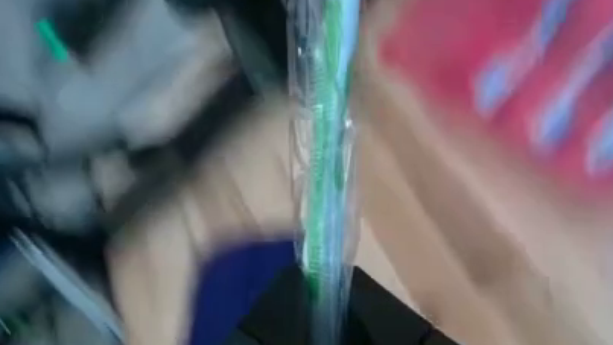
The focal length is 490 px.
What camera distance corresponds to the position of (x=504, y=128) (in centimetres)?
36.0

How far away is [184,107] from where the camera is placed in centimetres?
59.2

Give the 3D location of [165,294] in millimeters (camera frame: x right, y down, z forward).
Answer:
(-154, 132, 520)

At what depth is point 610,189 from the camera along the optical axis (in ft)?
1.012

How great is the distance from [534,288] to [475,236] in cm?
5.1

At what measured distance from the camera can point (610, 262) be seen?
296 millimetres

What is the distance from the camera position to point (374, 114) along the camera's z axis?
433 millimetres

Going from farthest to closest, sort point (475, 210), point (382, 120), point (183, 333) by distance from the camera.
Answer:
point (183, 333), point (382, 120), point (475, 210)

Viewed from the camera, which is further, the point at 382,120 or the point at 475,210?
the point at 382,120

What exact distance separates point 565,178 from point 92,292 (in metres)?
0.495

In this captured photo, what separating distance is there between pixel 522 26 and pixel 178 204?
38.1 cm

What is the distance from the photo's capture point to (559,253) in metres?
0.314

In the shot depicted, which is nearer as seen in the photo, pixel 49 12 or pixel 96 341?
pixel 96 341

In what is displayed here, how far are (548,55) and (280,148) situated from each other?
0.787 feet

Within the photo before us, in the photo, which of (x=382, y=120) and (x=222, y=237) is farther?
(x=222, y=237)

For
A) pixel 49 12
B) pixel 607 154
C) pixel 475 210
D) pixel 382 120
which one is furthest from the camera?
pixel 49 12

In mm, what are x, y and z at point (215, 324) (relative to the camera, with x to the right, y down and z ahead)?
(-87, 144, 456)

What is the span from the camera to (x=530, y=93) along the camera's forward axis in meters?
0.355

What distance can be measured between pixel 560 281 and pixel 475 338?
0.207ft

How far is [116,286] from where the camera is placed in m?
0.578

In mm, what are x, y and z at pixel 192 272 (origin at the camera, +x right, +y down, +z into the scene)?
(-119, 105, 503)

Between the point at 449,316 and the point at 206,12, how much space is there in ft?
1.077

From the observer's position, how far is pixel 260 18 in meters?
0.475
